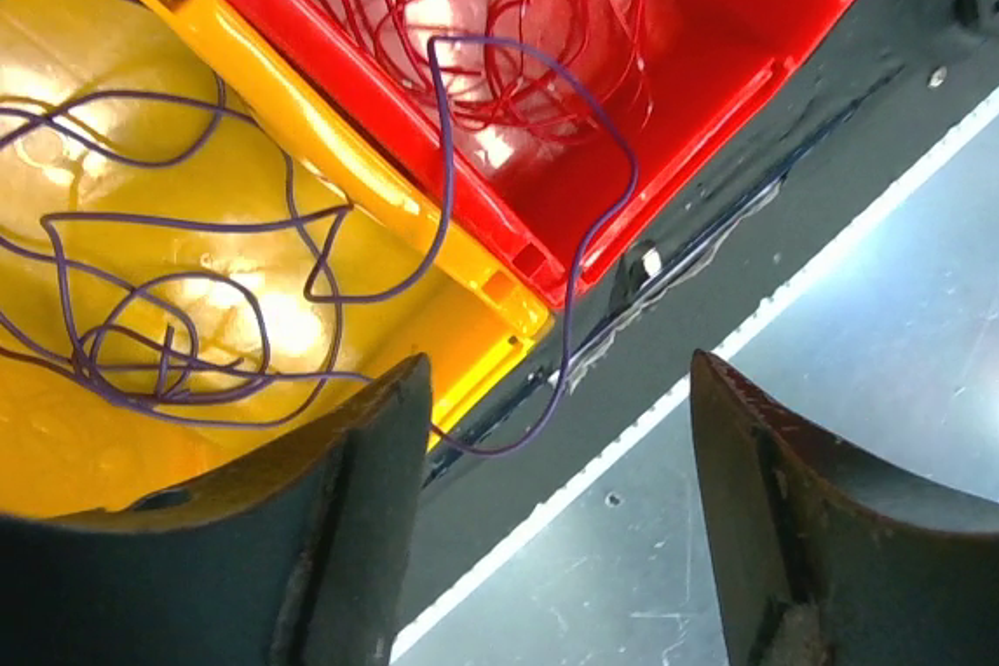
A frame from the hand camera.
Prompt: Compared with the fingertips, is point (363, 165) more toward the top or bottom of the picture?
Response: Point (363, 165) is nearer the top of the picture than the fingertips.

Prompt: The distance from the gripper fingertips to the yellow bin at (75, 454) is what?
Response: 12.7 cm in a straight line.

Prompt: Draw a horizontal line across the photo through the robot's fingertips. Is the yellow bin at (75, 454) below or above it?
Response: The yellow bin at (75, 454) appears below the robot's fingertips in the photo.

